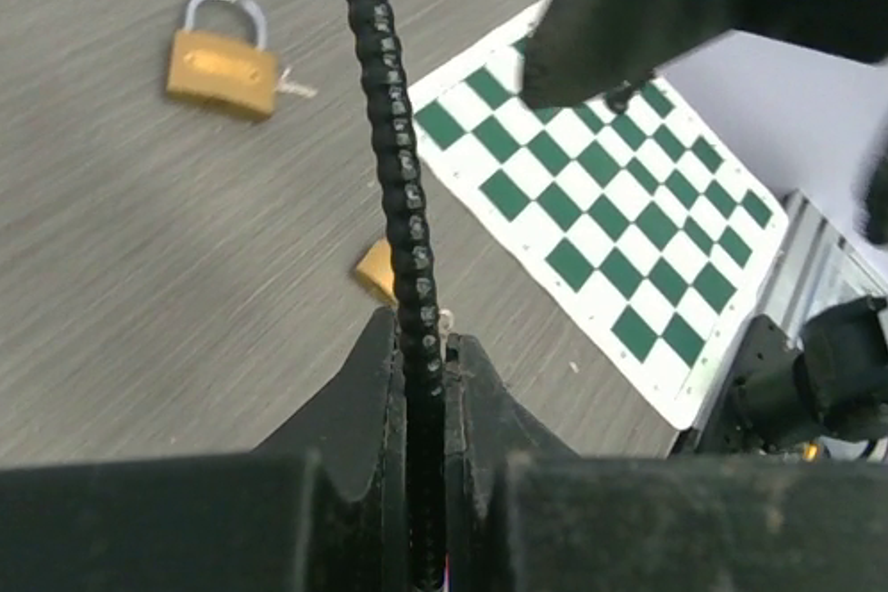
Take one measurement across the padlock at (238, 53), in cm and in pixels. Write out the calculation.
True size ~ 6.5 cm
Endpoints: (173, 40), (275, 61)
Size in pixels = sqrt((275 - 173)**2 + (61 - 40)**2) = 104 px
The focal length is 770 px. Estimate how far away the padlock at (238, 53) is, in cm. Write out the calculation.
Distance = focal length * true size / size in pixels = 770 * 6.5 / 104 = 48.1 cm
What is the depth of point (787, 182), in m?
0.84
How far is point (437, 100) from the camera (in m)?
0.61
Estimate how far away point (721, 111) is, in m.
0.83
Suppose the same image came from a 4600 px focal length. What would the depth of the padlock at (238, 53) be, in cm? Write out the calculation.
Distance = focal length * true size / size in pixels = 4600 * 6.5 / 104 = 287.5 cm
